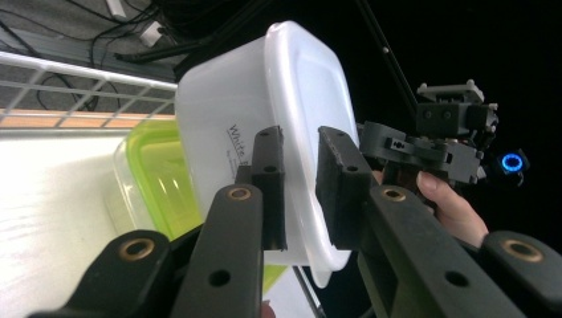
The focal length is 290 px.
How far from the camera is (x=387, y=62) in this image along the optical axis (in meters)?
1.134

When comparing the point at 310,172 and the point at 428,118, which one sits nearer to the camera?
the point at 310,172

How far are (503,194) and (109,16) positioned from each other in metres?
1.917

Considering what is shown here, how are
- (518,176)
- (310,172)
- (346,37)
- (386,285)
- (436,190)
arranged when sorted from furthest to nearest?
(346,37) → (518,176) → (436,190) → (310,172) → (386,285)

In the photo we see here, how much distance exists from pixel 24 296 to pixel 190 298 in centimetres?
12.6

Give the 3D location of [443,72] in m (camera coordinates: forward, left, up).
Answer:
(1.076, -0.610, 0.328)

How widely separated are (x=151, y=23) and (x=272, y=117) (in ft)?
6.132

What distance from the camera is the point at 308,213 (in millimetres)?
110

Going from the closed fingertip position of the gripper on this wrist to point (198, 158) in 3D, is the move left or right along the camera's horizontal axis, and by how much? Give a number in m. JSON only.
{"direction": "left", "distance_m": 0.048}

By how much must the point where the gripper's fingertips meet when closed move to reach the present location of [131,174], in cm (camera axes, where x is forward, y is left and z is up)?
(3.2, 7.8, -1.2)

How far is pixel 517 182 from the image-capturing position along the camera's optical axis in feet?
3.335

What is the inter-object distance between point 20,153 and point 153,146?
6.2cm

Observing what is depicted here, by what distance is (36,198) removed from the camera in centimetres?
13.9

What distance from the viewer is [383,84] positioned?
3.766 ft

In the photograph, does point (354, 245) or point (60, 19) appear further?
point (60, 19)

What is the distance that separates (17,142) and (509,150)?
128.4cm

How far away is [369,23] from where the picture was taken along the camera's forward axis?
3.776ft

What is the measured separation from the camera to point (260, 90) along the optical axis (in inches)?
4.43

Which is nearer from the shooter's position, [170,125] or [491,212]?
[170,125]

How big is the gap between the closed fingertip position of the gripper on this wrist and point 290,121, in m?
0.010

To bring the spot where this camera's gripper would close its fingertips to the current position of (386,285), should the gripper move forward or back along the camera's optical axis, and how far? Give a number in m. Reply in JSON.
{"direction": "back", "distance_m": 0.042}

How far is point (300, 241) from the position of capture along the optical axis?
11.7 cm

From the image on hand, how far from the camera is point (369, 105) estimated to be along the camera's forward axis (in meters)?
1.179

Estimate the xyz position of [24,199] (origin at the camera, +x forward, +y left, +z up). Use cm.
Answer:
(13.5, 12.1, -1.9)

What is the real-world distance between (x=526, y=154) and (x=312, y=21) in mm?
962

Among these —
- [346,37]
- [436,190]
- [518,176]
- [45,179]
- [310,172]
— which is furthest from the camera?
[346,37]

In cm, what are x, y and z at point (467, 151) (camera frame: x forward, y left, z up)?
(23.0, -14.9, 0.6)
